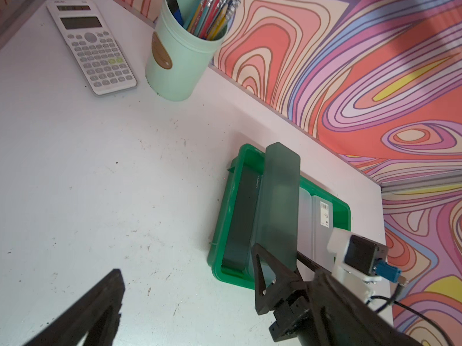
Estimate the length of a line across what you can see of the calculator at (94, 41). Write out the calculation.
True size ≈ 8.3 cm
Endpoints: (72, 54), (111, 32)
Apparent size = √((111 - 72)² + (54 - 32)²) = 45 px
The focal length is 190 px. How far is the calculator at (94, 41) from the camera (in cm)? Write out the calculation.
Distance from the camera = focal length · true size / apparent size = 190 · 8.3 / 45 = 35.0 cm
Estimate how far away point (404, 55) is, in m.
0.406
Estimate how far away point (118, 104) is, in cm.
36.0
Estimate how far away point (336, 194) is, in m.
0.623
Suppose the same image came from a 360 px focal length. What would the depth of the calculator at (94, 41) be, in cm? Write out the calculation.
Distance from the camera = focal length · true size / apparent size = 360 · 8.3 / 45 = 66.4 cm
